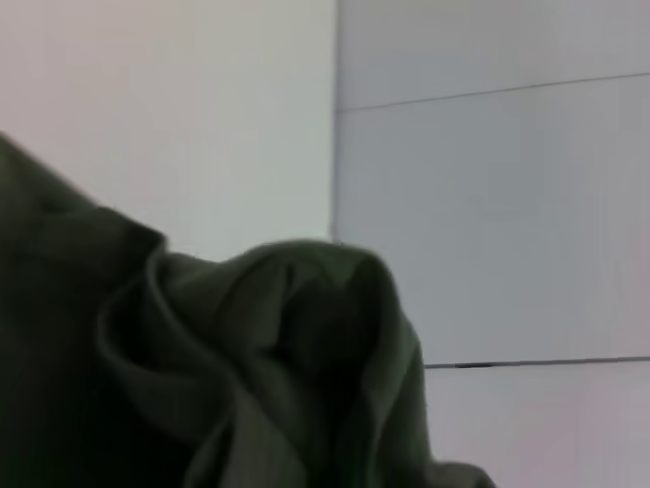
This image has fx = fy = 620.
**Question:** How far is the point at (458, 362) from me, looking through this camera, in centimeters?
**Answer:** roughly 71.2 cm

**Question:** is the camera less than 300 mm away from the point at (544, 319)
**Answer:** no

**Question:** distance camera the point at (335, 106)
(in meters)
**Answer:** roughly 0.867 m

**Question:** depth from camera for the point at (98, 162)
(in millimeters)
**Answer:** roughly 264 mm

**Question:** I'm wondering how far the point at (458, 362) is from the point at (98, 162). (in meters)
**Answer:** roughly 0.542 m

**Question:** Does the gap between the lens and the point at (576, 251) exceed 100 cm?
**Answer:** no

